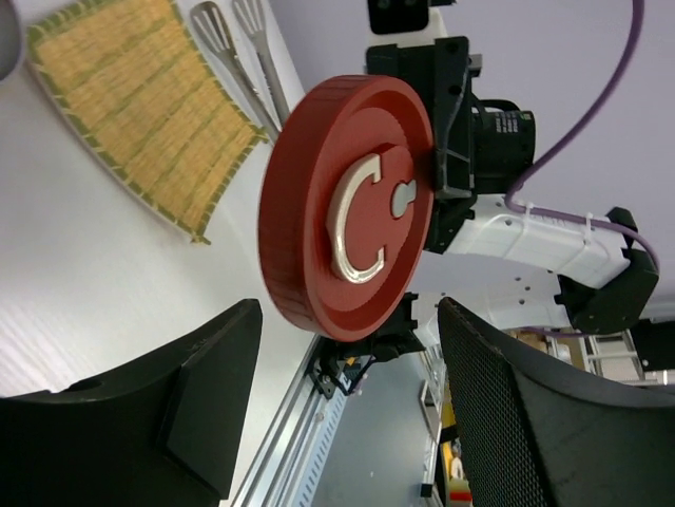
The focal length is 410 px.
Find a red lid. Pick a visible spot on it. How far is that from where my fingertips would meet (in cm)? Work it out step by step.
Where the fingertips would meet: at (345, 307), depth ≈ 14.9 cm
Red lid: at (354, 142), depth ≈ 16.2 cm
Ahead = object depth - fingertip depth = 16.2 - 14.9 = 1.3 cm
Right of the fingertips ≈ 0.4 cm
Down from the fingertips ≈ -6.3 cm
Distance = sqrt(ahead^2 + right^2 + down^2) = sqrt(1.3^2 + 0.4^2 + (-6.3)^2) = 6.4 cm
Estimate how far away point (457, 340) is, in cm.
12.1
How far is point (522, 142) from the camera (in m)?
0.335
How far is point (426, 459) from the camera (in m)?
0.977
